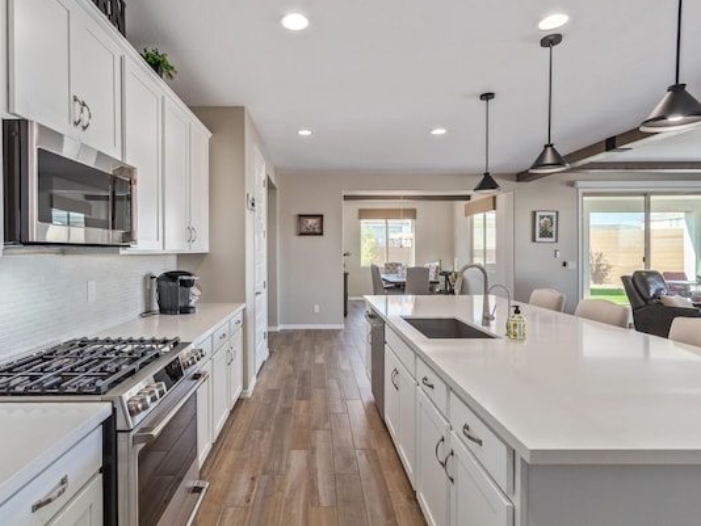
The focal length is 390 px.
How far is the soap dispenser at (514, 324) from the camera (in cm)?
193.5
